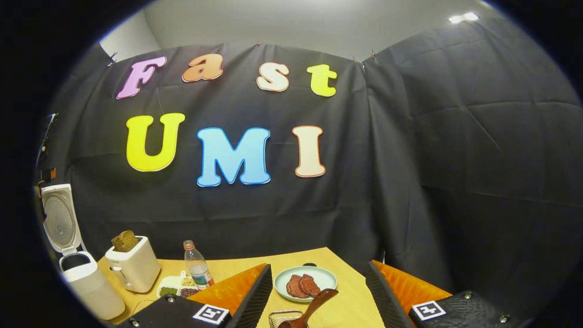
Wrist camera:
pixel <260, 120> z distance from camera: 92.8 cm.
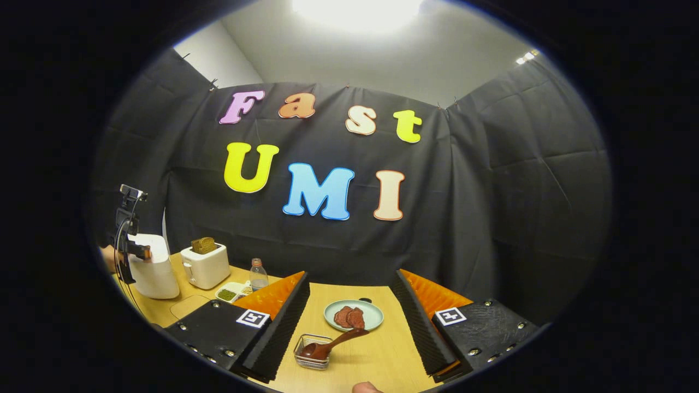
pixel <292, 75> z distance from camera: 188.2 cm.
